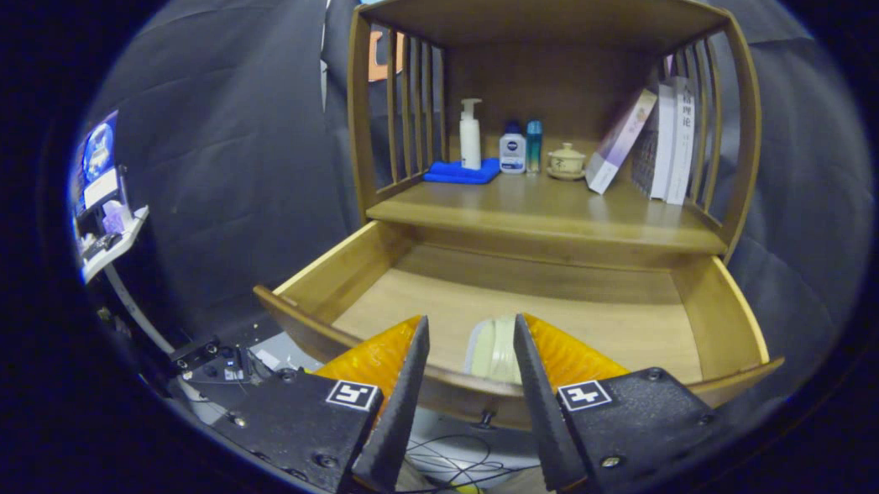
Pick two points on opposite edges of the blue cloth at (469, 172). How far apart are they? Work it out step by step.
Actual size ≈ 16.3 cm
Opposite edges: (423, 176), (498, 170)
Size in the image = √((498 - 423)² + (176 - 170)²) = 75 px
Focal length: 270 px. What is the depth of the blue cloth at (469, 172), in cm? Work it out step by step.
Depth = focal length · actual size / size in the image = 270 · 16.3 / 75 = 58.7 cm
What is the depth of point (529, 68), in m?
0.54
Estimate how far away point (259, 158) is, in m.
0.81
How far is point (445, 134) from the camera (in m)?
0.66
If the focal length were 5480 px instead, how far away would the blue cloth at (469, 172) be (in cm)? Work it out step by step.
Depth = focal length · actual size / size in the image = 5480 · 16.3 / 75 = 1191.0 cm
